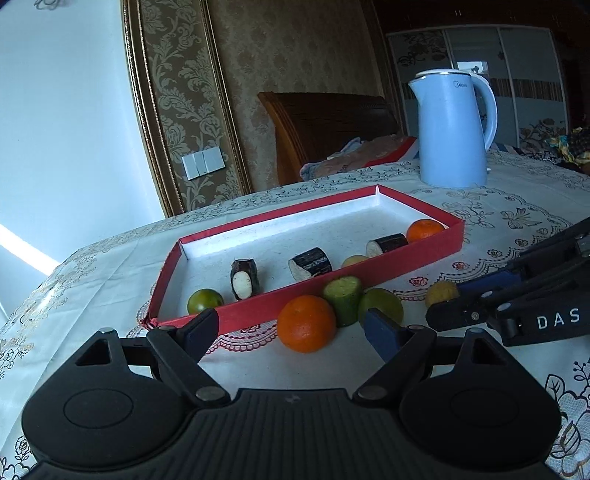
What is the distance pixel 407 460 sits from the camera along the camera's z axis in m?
0.036

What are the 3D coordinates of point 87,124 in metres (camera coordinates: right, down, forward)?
(-0.666, -0.395, 0.649)

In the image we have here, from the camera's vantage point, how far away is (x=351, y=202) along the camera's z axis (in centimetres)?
41.3

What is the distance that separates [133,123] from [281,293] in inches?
34.18

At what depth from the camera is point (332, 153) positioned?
1.508m

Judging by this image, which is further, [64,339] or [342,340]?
[64,339]

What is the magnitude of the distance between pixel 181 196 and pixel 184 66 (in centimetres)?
51.7

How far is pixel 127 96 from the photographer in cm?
70.6

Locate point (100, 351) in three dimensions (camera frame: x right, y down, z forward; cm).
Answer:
(-6.7, 3.7, 7.4)

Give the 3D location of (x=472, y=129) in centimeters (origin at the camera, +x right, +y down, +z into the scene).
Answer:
(34.6, -22.4, 41.0)

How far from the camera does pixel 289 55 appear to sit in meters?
1.346

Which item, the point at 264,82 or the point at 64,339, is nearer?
the point at 64,339

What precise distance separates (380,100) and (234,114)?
180.5 centimetres

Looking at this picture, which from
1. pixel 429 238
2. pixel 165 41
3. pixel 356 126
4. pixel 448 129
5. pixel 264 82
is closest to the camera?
pixel 429 238

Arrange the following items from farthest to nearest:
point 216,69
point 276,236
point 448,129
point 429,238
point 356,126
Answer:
point 356,126 > point 216,69 > point 448,129 > point 276,236 > point 429,238

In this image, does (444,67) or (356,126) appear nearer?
(356,126)

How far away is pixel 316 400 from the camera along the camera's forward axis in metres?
0.056

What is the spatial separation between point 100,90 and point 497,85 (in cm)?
394.7

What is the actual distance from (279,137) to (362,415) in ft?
4.349

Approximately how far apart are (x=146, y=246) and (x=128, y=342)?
47.0 centimetres

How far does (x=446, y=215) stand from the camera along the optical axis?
28.1cm

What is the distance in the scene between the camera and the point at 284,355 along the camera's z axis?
0.196 m

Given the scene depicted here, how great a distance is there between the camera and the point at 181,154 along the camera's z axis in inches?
35.34
